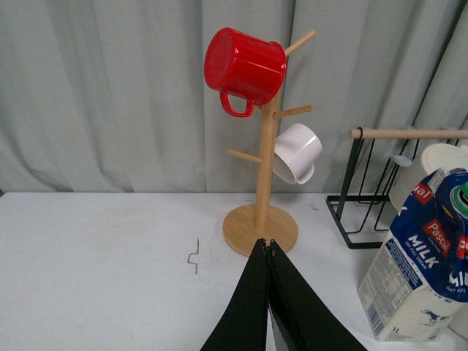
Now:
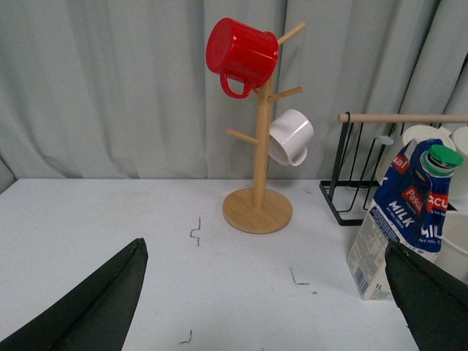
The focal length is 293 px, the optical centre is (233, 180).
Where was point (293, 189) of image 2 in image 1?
[298, 205]
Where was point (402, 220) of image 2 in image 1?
[424, 259]
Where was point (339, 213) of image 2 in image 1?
[348, 234]
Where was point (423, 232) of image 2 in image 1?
[451, 280]
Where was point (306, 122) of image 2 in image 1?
[314, 138]
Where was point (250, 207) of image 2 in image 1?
[252, 227]
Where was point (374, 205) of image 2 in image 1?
[391, 238]
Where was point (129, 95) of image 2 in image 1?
[120, 107]
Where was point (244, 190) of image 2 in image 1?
[246, 207]
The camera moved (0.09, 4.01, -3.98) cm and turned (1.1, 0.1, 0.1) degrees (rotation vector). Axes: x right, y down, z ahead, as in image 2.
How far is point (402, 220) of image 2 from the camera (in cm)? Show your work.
In image 1: (424, 259)
Lens distortion: small
Corrected for the turn = (424, 259) rotated by (-1.1, -0.1, -0.1) degrees = (424, 265)
Shift in y = 265 − 220 = 45 px
Pixels from centre = 265 − 180 = 85 px
Depth = (focal length × move down − pixels from centre × move ahead) ÷ shift = (293 × 4.01 − 85 × (-3.98)) ÷ 45 = (1174.93 − (-338.3)) ÷ 45 = 1513.23 ÷ 45 = 33.6 cm
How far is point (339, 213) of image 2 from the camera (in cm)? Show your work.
In image 1: (348, 234)
Lens distortion: small
Corrected for the turn = (348, 234) rotated by (-1.1, -0.1, -0.1) degrees = (348, 240)
Shift in y = 240 − 213 = 27 px
Pixels from centre = 240 − 180 = 60 px
Depth = (focal length × move down − pixels from centre × move ahead) ÷ shift = (293 × 4.01 − 60 × (-3.98)) ÷ 27 = (1174.93 − (-238.8)) ÷ 27 = 1413.73 ÷ 27 = 52.4 cm
